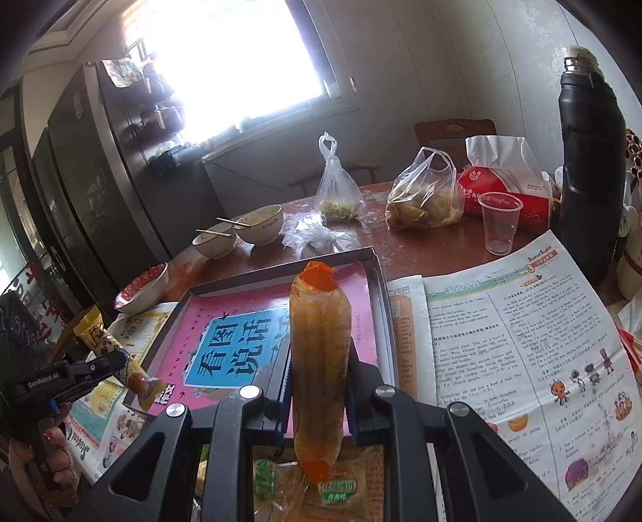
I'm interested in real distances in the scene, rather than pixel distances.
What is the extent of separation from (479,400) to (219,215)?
1.47 metres

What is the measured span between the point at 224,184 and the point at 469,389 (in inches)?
58.75

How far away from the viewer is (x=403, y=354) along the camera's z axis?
0.710 feet

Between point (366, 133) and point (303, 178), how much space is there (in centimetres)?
42.3

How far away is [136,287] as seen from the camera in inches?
20.20

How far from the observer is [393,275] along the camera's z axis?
318 mm

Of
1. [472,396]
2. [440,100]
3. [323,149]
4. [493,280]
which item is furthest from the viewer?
[440,100]

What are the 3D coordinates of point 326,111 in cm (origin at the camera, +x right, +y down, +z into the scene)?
(4.1, -86.8, 105.1)

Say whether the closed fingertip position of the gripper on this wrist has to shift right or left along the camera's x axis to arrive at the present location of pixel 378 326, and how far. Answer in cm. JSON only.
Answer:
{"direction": "right", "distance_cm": 5.7}

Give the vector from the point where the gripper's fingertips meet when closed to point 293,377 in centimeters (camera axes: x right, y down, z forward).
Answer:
(-1.1, 0.2, -3.6)

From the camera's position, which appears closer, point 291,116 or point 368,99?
point 368,99

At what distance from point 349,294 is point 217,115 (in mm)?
1442

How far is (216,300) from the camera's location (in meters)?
0.37

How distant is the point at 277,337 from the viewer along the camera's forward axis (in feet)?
0.89

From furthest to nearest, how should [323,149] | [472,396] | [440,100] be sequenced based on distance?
[440,100] > [323,149] > [472,396]

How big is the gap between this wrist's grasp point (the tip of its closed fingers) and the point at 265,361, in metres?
0.14

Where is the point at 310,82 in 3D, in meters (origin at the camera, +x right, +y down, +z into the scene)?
(-0.045, -1.069, 1.008)

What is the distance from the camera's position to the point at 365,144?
1.14 meters

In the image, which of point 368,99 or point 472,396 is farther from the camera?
point 368,99

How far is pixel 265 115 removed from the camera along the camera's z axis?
1.13m

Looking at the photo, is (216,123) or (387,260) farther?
(216,123)

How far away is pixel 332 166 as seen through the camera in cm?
45.8

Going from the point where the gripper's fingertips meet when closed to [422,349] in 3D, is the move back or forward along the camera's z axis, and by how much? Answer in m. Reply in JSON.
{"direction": "forward", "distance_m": 0.083}

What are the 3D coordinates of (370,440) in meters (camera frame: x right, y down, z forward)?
(0.016, 0.051, 0.065)

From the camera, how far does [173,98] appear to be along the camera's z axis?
0.79 meters

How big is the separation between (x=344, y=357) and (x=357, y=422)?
0.03 m

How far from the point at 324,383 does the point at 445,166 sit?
0.41m
